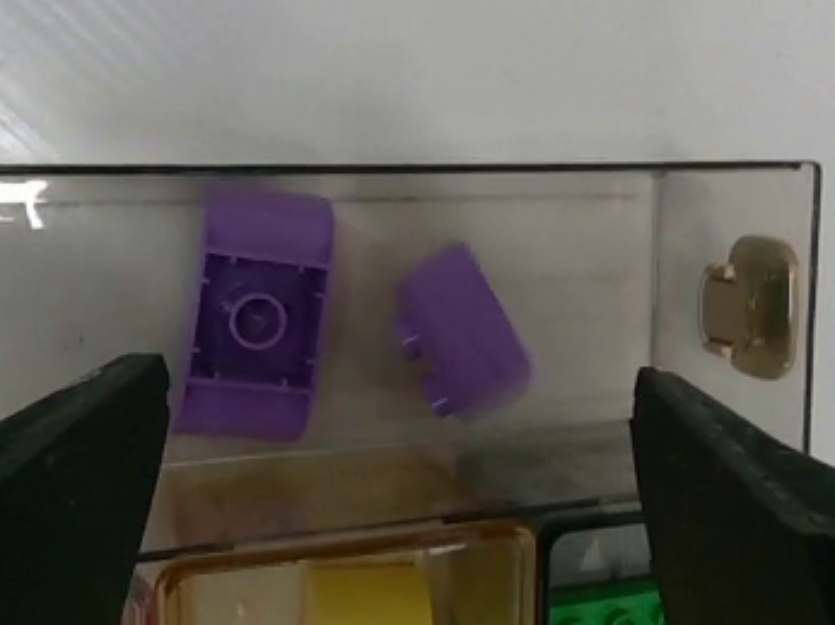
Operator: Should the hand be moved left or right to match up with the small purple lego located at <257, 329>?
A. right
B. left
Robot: B
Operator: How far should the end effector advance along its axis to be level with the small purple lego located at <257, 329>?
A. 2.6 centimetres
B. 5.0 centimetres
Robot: B
